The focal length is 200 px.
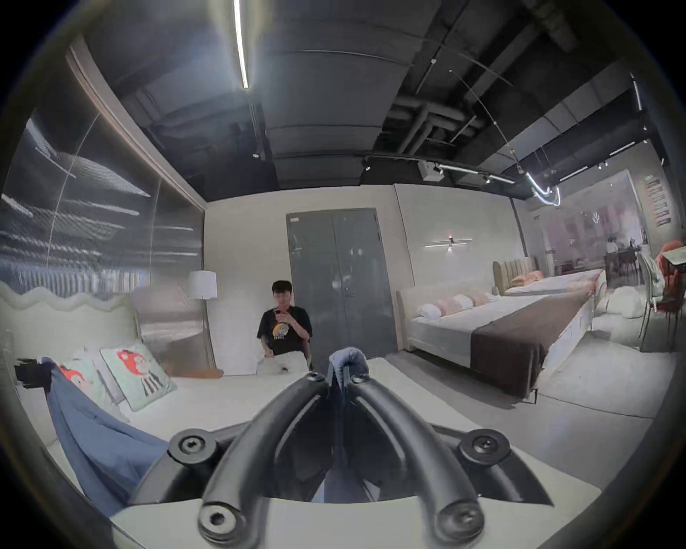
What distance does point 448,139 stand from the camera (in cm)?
306.1

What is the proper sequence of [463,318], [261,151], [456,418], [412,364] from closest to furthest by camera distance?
[456,418] < [261,151] < [463,318] < [412,364]

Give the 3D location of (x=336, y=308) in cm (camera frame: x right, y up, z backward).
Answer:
(-9.8, -48.8, -295.9)

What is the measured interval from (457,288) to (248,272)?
334.1 cm

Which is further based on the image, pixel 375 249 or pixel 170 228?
pixel 375 249

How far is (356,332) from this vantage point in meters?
2.967

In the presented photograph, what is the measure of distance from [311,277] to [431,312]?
70.05 inches

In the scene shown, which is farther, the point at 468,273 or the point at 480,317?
the point at 468,273

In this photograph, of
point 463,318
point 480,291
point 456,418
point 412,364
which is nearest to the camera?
point 456,418

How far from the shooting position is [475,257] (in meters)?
3.452

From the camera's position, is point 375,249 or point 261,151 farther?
point 375,249

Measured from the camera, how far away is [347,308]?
298.5 cm

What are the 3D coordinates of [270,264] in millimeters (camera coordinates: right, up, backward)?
(-1062, 168, -2862)

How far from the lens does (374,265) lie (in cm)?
313.5

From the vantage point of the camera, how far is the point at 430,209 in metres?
3.425

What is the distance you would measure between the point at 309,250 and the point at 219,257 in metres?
1.430

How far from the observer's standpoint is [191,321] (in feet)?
6.964

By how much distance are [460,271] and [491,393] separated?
101.63 inches

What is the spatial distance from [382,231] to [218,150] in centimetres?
329.3

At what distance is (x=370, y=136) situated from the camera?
2.109m

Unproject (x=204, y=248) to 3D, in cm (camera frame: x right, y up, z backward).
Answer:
(-218.5, 43.0, -272.7)

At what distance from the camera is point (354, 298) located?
3023 millimetres

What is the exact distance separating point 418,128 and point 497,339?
126.97 inches
